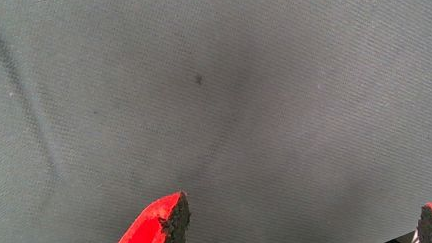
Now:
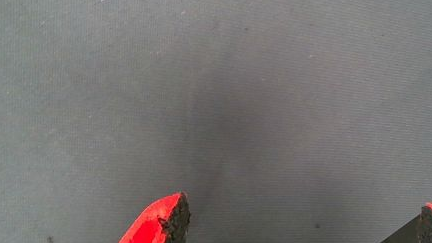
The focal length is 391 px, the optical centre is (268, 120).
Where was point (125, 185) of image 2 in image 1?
[293, 47]
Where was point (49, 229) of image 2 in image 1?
[200, 72]
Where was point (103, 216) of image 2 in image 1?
[260, 76]
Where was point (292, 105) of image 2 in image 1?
out of view
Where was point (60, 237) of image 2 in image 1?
[208, 85]
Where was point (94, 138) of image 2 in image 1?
out of view
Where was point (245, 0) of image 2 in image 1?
out of view
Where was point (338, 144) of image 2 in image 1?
out of view
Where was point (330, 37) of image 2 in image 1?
out of view
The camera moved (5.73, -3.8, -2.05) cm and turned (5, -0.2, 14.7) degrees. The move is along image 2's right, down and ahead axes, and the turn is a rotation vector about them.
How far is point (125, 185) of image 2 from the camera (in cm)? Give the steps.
In image 1: (293, 47)
Lens distortion: small
Corrected for the turn = (293, 47) rotated by (-5, 0.2, -14.7) degrees = (279, 77)
Parallax in x = 279 - 125 = 154 px
Pixels from centre = 279 - 268 = 11 px
Depth = (focal length * move right - pixels from centre * move ahead) / parallax = (391 * 5.73 - 11 * (-2.05)) / 154 = (2240.43 - (-22.55)) / 154 = 2262.98 / 154 = 14.7 cm
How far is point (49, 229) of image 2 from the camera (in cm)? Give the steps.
In image 1: (200, 72)
Lens distortion: small
Corrected for the turn = (200, 72) rotated by (-5, 0.2, -14.7) degrees = (196, 125)
Parallax in x = 196 - 49 = 147 px
Pixels from centre = 196 - 268 = -72 px
Depth = (focal length * move right - pixels from centre * move ahead) / parallax = (391 * 5.73 - (-72) * (-2.05)) / 147 = (2240.43 - 147.6) / 147 = 2092.83 / 147 = 14.2 cm
